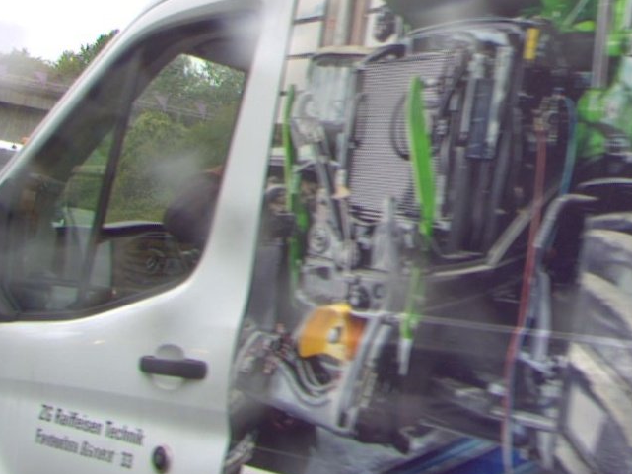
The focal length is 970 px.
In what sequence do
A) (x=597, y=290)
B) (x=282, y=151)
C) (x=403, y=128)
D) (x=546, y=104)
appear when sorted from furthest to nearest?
(x=282, y=151) → (x=403, y=128) → (x=546, y=104) → (x=597, y=290)

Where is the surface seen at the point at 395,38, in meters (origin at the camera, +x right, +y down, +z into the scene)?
(0.16, -0.39, 2.02)

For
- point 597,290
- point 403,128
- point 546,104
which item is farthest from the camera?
point 403,128

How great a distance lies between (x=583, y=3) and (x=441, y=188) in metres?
0.41

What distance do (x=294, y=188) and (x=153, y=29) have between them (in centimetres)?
68

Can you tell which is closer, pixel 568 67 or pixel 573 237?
pixel 573 237

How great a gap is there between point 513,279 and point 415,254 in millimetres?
336

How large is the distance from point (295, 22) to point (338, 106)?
0.24 metres

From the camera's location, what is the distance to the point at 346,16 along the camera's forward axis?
2147 mm

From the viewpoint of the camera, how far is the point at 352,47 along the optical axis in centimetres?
213

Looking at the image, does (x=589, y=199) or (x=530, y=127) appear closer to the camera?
(x=589, y=199)

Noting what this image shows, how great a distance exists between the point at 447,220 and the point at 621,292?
55 cm

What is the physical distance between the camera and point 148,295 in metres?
2.48

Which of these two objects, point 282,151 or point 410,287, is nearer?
point 410,287

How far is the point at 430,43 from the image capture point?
1.91 metres

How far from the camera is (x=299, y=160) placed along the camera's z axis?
7.15 feet

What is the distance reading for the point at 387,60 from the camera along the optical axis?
2040mm

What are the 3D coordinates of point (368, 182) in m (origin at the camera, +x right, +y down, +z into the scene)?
(0.10, -0.10, 1.97)

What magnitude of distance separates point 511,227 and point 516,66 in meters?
0.27

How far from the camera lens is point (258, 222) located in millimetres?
2241

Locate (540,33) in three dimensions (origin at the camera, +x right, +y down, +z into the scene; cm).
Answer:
(38, -34, 164)

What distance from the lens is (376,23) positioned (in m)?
2.07

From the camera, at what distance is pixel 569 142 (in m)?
1.51
